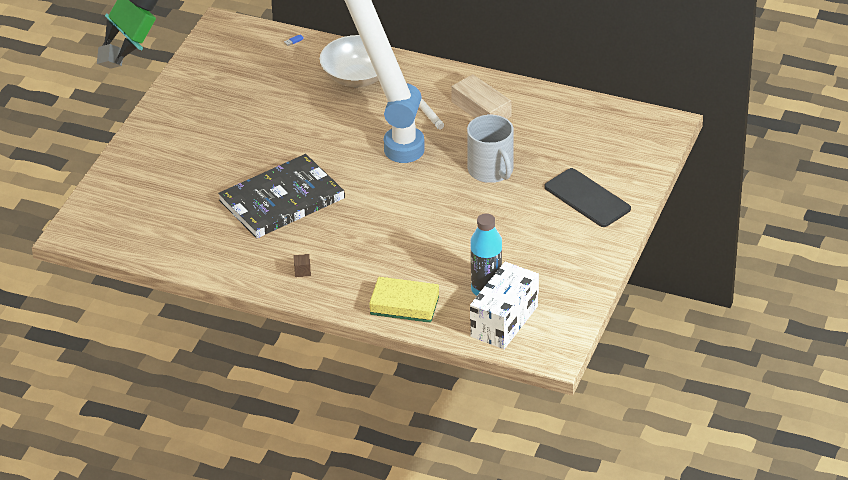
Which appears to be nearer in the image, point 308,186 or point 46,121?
point 308,186

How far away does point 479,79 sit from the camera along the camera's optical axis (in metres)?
4.882

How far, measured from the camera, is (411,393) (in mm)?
5385

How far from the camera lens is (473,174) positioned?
472.8 centimetres

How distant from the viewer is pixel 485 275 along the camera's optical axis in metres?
4.460

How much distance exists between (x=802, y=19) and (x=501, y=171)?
1.820m

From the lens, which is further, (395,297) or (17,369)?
(17,369)

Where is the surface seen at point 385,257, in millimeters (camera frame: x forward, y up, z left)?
(4578, -30, 67)

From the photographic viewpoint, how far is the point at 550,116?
191.32 inches

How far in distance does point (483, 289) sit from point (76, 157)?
1.824 meters

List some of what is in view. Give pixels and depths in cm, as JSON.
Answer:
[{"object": "phone", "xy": [587, 197], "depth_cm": 467.4}, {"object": "bowl", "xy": [348, 62], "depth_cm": 498.4}]

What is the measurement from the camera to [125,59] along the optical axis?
20.473 feet

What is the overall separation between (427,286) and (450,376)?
0.964 metres

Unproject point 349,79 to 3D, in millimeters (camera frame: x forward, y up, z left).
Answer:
(4884, 298, 138)

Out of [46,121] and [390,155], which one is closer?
[390,155]

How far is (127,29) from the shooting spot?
187.07 inches

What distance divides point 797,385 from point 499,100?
3.271ft

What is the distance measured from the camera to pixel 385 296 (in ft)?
14.637
